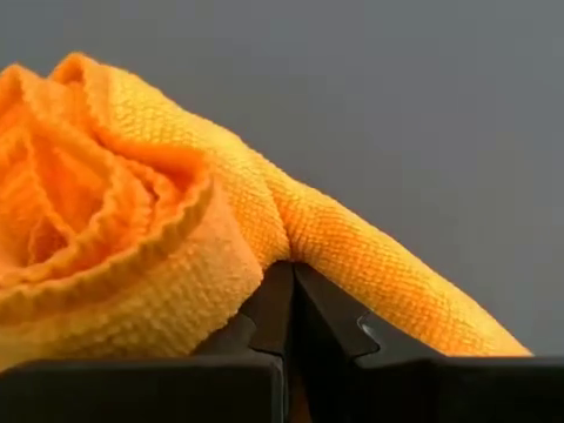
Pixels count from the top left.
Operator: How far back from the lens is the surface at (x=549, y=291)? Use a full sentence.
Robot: From where the picture was taken, the surface at (x=549, y=291) is about 0.16 metres away.
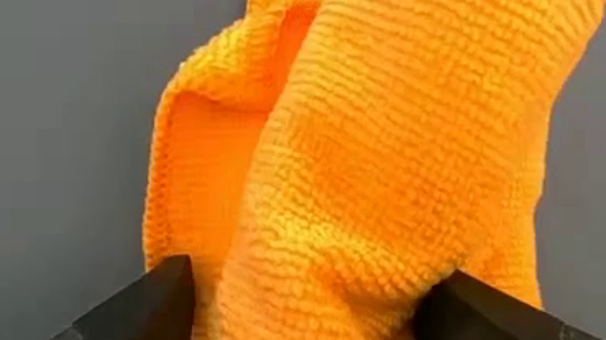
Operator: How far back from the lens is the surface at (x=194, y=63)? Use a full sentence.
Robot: From where the picture was taken, the surface at (x=194, y=63) is about 0.11 metres away.
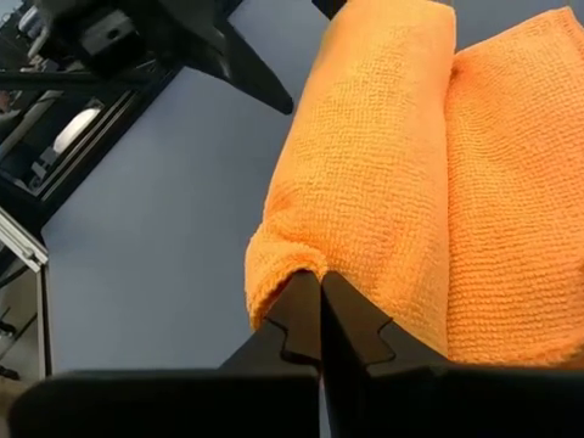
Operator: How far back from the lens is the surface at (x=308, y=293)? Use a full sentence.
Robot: From where the picture was taken, the surface at (x=308, y=293) is about 0.09 metres away.
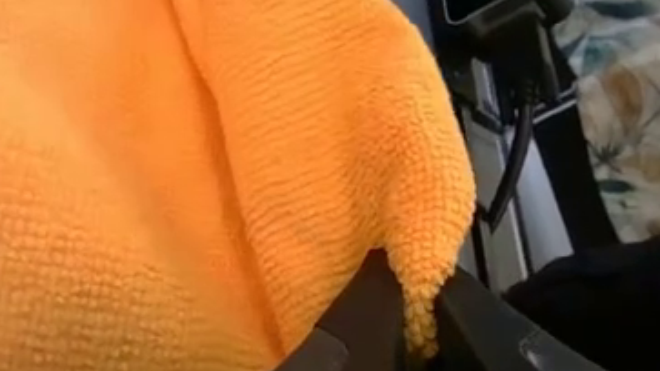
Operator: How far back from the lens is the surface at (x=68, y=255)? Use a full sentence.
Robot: From where the picture was taken, the surface at (x=68, y=255) is about 0.10 metres away.
